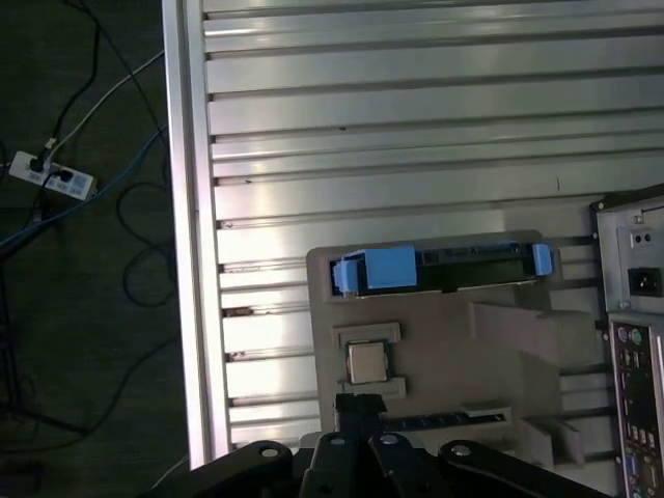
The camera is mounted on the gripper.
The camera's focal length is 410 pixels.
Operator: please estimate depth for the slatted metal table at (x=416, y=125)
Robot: 38.7cm.
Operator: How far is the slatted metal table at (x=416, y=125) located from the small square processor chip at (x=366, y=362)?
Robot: 22.3cm.
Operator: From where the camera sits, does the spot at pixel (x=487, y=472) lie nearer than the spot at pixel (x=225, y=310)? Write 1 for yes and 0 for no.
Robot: 1
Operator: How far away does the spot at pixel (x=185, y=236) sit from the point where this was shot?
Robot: 37.2cm.
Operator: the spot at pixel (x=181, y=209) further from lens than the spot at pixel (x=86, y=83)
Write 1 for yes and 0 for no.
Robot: 0
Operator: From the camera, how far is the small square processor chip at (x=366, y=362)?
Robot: 35.0cm.
